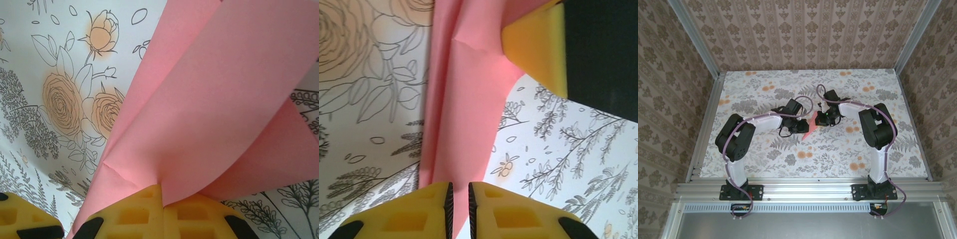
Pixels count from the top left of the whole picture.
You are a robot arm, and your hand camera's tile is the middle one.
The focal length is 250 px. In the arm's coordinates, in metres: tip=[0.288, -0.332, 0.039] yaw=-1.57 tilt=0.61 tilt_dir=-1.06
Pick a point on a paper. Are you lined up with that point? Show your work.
Paper: pixel (467, 76)
Going straight down, the gripper lands at: (438, 172)
Gap right in the image ≈ 0.015 m
Gap up in the image ≈ 0.042 m
Image right, in the arm's axes = (cos(yaw), sin(yaw)) = (cos(-1.57), sin(-1.57)) = (0.001, -1.000)
Image up, in the arm's axes = (-sin(yaw), cos(yaw)) = (1.000, 0.001)
Move = gap right × image right + gap up × image up = 0.015 × (0.001, -1.000) + 0.042 × (1.000, 0.001) = (0.042, -0.015) m
New position = tip + move = (0.288, -0.332) + (0.042, -0.015) = (0.330, -0.347) m
Distance to move = √(0.042² + (-0.015)²) = 0.045 m
Lined up (within 0.02 m)? 0.045 ≥ 0.02, so no
